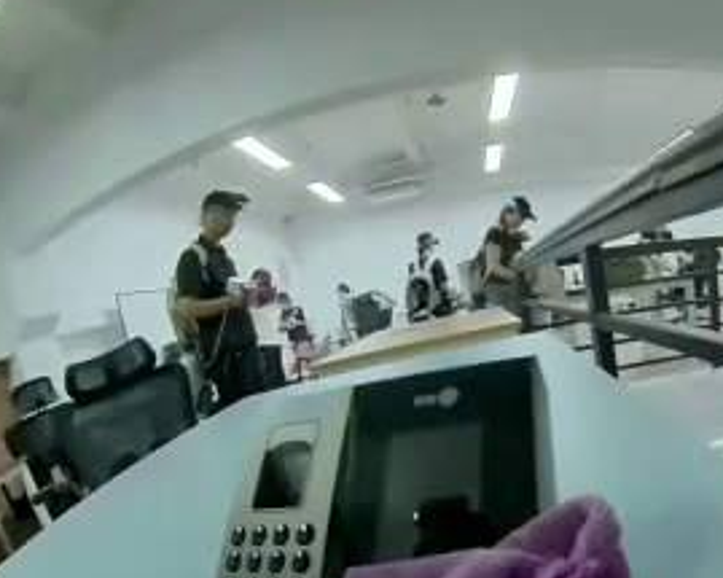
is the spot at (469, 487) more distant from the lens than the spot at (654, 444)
No
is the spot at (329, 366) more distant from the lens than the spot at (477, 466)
Yes
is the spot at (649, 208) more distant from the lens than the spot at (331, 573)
Yes
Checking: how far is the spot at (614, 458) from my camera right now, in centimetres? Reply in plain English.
The depth is 23.3 cm.
